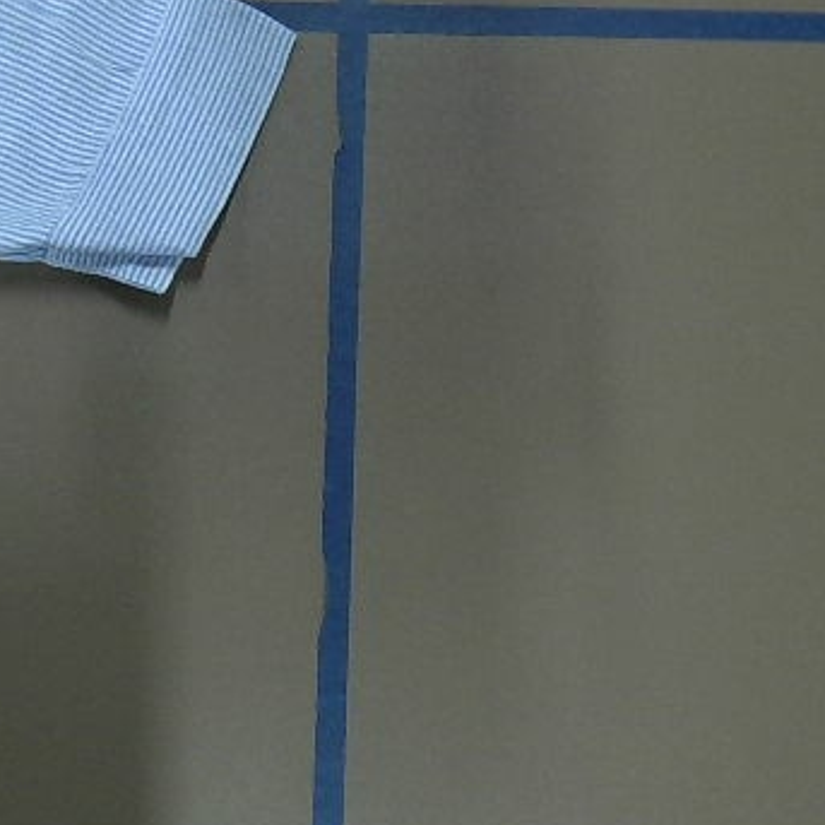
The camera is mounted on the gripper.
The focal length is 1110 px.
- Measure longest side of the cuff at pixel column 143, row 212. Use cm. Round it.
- 10 cm
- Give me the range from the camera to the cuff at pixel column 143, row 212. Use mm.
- 366 mm
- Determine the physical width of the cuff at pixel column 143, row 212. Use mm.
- 43 mm
